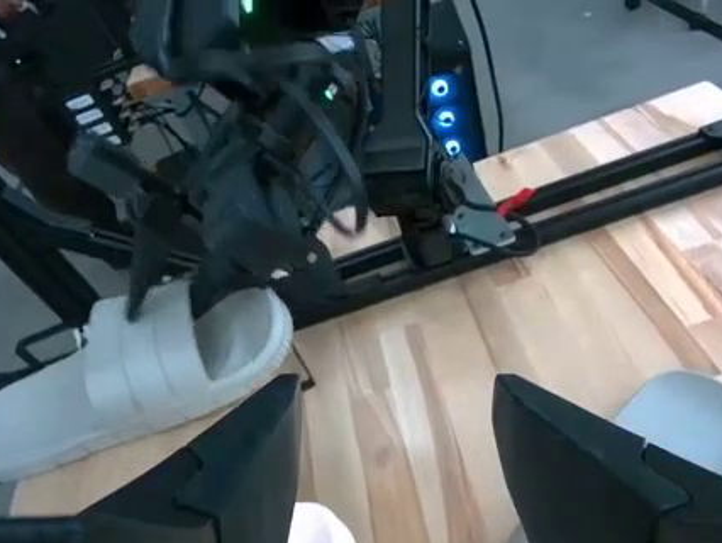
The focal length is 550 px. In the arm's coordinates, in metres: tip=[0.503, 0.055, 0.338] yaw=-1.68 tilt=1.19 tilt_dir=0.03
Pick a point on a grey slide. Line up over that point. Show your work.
Grey slide: at (687, 413)
Where the gripper would land: below the picture
Gap right in the picture ≈ 0.140 m
Gap up in the picture ≈ 0.169 m
Picture right, in the arm's axes = (cos(yaw), sin(yaw)) = (cos(-1.68), sin(-1.68)) = (-0.109, -0.994)
Picture up, in the arm's axes = (-sin(yaw), cos(yaw)) = (0.994, -0.109)
Move = gap right × picture right + gap up × picture up = 0.140 × (-0.109, -0.994) + 0.169 × (0.994, -0.109) = (0.153, -0.158) m
Target = tip + move = (0.503, 0.055) + (0.153, -0.158) = (0.656, -0.103) m
Length of the move = √(0.153² + (-0.158)²) = 0.220 m
Lined up before the move (within 0.02 m)? 0.220 ≥ 0.02, so no
